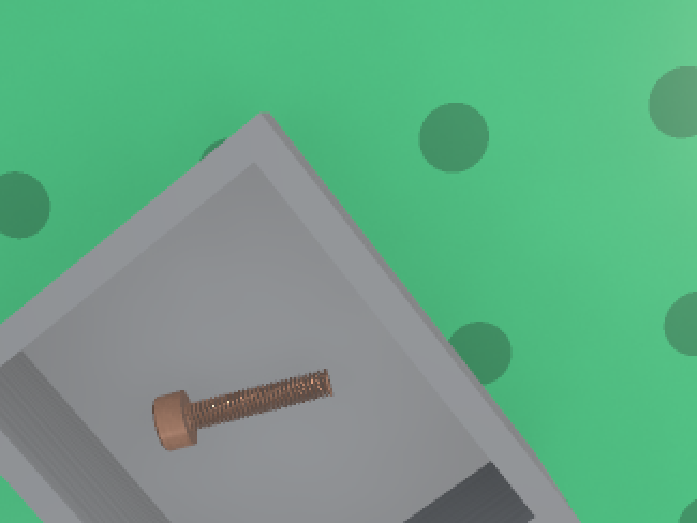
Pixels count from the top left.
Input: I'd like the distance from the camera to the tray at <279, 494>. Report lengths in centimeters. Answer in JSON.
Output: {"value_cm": 18.8}
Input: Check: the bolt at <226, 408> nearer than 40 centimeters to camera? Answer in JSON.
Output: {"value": true}
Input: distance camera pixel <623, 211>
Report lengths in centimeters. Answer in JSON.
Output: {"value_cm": 18.4}
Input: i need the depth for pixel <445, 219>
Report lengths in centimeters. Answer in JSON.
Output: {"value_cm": 18.3}
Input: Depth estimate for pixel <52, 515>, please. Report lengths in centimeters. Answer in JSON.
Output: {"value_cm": 15.6}
